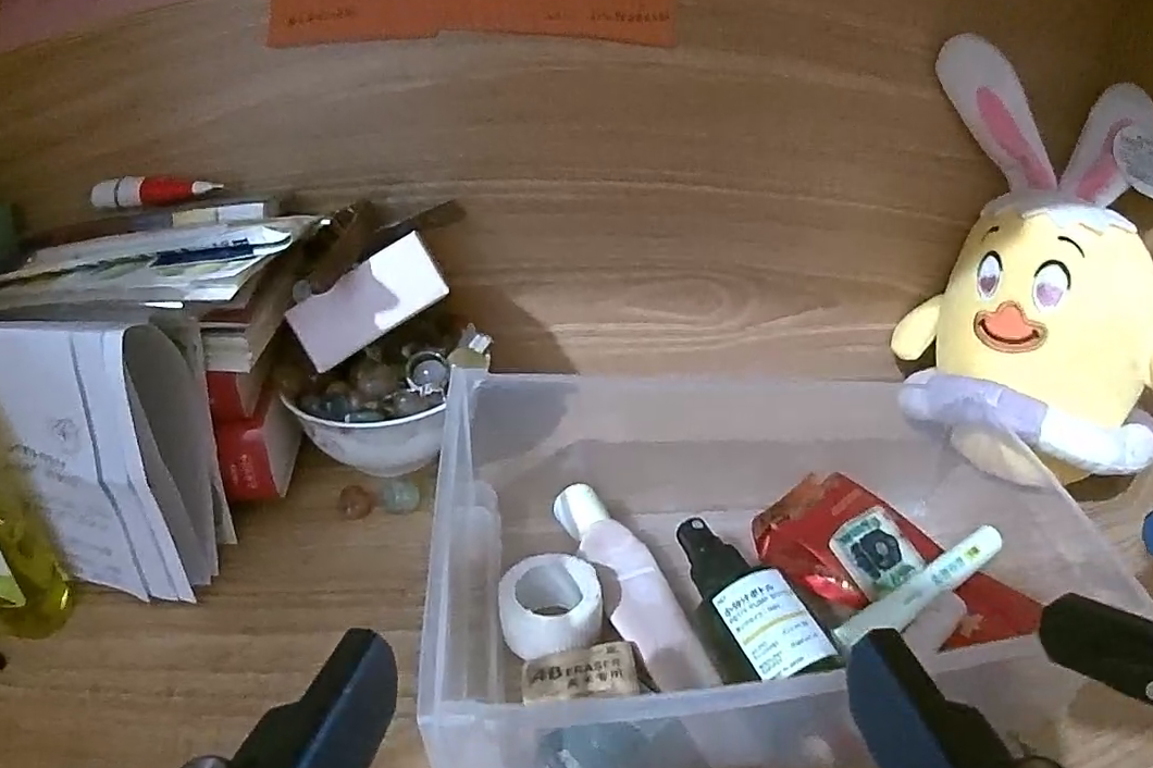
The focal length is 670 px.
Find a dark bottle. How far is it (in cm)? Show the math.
Pixel: (759, 633)
Edge pixels: (703, 637), (785, 578)
Apparent size = sqrt((785 - 703)^2 + (637 - 578)^2) = 101 px
True size ≈ 3.6 cm
Depth = focal length * true size / apparent size = 670 * 3.6 / 101 = 23.9 cm
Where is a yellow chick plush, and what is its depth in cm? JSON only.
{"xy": [1043, 324], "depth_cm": 30.6}
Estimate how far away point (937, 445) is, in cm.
33.4
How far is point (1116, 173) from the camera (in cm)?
30.0
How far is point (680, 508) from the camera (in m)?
0.329
